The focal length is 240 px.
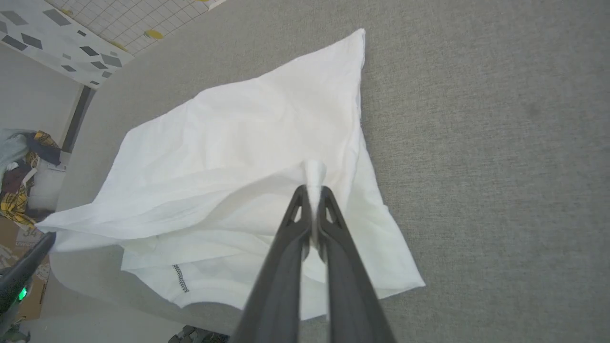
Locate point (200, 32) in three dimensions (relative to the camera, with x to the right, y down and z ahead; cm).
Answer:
(-17.3, -23.1, 38.4)

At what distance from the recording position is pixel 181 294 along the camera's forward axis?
9.46 inches

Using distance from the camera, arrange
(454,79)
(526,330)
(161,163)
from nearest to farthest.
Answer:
1. (526,330)
2. (454,79)
3. (161,163)

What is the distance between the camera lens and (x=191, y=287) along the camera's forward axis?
235 mm

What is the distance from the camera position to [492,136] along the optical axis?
0.16 metres

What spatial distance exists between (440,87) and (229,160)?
7.47 inches

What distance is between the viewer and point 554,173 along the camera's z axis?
140 millimetres

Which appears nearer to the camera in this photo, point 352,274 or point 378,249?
point 352,274

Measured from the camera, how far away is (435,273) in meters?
0.16

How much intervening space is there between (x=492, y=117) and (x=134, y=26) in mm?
1371

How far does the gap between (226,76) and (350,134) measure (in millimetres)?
213

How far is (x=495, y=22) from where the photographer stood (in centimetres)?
17.5

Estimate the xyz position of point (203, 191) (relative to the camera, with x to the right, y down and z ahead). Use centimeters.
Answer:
(-9.1, 1.8, 21.0)

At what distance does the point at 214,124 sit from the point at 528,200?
0.27 metres

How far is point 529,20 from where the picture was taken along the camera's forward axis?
165 mm

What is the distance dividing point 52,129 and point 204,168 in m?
2.25

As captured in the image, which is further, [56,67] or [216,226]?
[56,67]

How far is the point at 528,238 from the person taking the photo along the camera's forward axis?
0.14 metres

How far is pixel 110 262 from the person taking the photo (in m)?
0.35

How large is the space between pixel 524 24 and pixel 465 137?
3.91 inches

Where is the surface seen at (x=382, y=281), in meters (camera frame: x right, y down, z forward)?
(0.054, 0.076, 0.163)

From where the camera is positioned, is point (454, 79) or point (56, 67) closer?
point (454, 79)

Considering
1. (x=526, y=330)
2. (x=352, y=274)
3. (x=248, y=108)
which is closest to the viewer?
(x=352, y=274)
